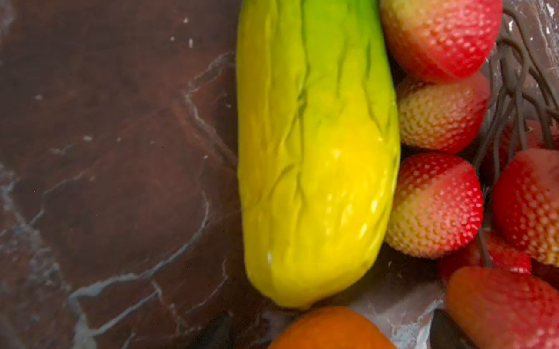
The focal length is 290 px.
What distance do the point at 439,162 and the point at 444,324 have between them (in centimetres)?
4.8

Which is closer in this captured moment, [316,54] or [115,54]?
[316,54]

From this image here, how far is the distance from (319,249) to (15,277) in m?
0.084

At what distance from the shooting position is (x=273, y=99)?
0.242 ft

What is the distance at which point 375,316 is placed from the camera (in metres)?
0.119

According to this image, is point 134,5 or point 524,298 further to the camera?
point 134,5

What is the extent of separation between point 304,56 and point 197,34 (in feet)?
0.180

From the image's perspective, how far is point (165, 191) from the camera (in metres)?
0.105

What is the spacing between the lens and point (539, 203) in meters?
0.080

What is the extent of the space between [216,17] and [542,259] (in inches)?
5.48

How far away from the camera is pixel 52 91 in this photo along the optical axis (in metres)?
0.099

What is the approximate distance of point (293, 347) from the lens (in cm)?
8.4

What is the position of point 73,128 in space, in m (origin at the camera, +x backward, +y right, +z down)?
(-0.100, -0.060, -0.013)

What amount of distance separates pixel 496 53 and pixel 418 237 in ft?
0.311

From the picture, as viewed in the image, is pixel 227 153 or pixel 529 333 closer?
pixel 529 333

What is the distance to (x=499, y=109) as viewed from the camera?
0.112 m

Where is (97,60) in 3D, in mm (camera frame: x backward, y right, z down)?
(-102, -56, -34)

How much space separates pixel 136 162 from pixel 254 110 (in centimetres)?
4.6

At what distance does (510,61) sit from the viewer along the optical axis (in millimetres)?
116

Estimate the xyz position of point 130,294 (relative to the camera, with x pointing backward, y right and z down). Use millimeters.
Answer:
(-101, -44, 34)

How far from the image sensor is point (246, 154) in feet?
0.273
